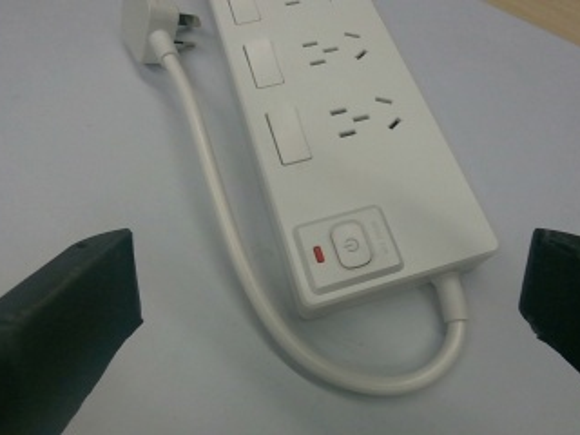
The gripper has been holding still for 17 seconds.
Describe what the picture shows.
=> A white power strip with its cord and plug lies on a pale surface, with two dark gripper fingers at the sides of the view.
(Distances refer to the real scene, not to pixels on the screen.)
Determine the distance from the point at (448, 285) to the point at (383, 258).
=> About 3.4 cm
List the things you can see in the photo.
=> Power strip, cord, plug, dark gripper fingers
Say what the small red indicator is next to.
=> The power button
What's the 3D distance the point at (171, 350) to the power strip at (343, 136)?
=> About 11.9 cm
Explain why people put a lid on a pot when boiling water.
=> A lid traps heat and steam, so the water boils faster.
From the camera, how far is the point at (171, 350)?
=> About 16.3 cm
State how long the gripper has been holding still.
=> The gripper has been holding still for 17 seconds.
